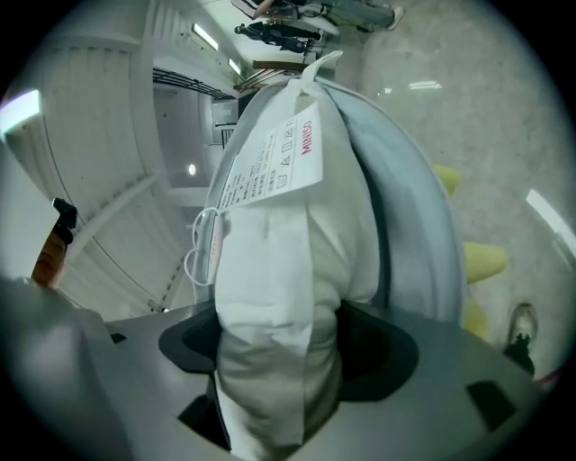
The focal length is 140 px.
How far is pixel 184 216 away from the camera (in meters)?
2.23

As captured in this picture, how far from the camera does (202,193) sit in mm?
1941

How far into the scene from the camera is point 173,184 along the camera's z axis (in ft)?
5.99

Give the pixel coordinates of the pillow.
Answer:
(280, 297)

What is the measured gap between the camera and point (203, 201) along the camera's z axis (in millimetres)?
1957

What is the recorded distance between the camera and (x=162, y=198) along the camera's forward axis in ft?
6.04
